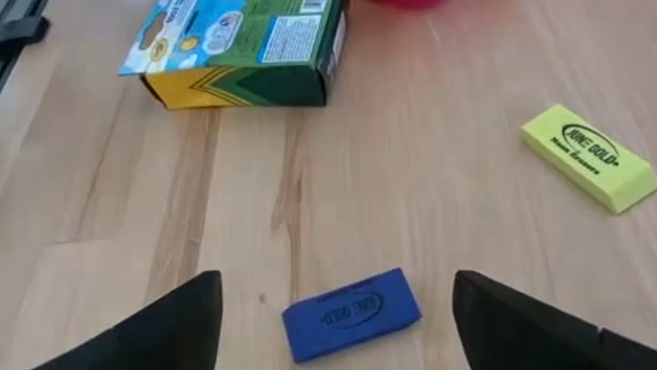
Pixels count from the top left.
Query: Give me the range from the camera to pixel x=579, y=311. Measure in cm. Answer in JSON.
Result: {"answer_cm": 15.9}
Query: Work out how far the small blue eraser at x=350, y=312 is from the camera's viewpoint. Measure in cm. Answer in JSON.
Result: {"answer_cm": 16.7}
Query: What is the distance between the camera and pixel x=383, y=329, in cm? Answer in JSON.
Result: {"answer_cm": 16.2}
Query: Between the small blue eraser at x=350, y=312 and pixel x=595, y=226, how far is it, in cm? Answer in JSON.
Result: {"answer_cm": 9.5}
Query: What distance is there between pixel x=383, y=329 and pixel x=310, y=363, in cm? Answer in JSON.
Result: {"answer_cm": 3.0}
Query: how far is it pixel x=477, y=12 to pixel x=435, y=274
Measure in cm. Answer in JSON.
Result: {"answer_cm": 14.9}
